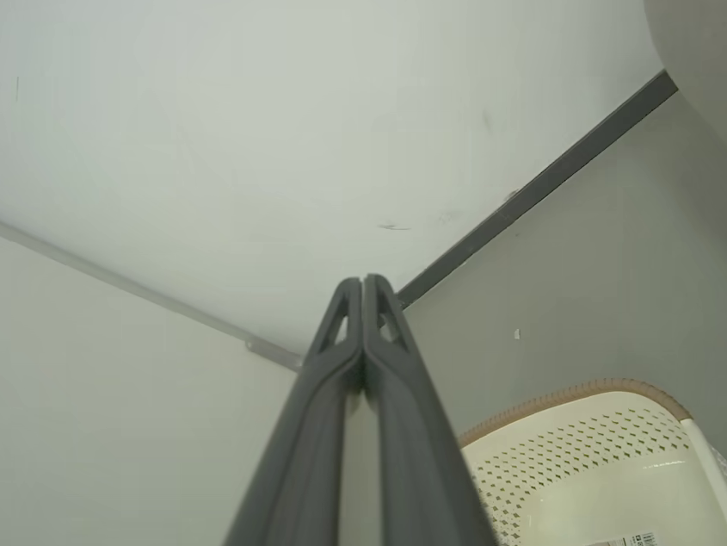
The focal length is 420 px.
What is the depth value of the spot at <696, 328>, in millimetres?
Estimated at 488 millimetres.
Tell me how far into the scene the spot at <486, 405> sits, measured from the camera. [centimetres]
Looks like 67.4 centimetres.
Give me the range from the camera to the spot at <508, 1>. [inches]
22.2 inches.
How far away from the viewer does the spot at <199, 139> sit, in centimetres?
Roughly 70.3 centimetres.
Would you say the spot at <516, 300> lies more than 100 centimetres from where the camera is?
Nope.
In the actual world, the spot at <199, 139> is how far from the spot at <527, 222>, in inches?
About 23.2 inches, straight-line.
